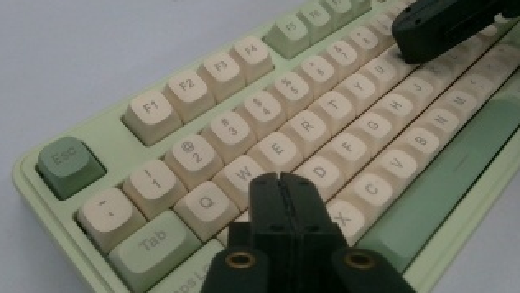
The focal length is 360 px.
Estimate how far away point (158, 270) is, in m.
0.118
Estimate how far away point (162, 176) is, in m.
0.131
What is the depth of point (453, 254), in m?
0.137
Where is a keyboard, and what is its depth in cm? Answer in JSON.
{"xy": [408, 137], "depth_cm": 15.7}
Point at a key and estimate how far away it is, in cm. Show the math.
Position in the image: (111, 219)
Edge pixels: (92, 196), (125, 237)
Size in pixels = sqrt((125 - 92)^2 + (237 - 196)^2) = 53 px
Actual size ≈ 1.8 cm
Depth = focal length * actual size / size in pixels = 360 * 1.8 / 53 = 12.2 cm
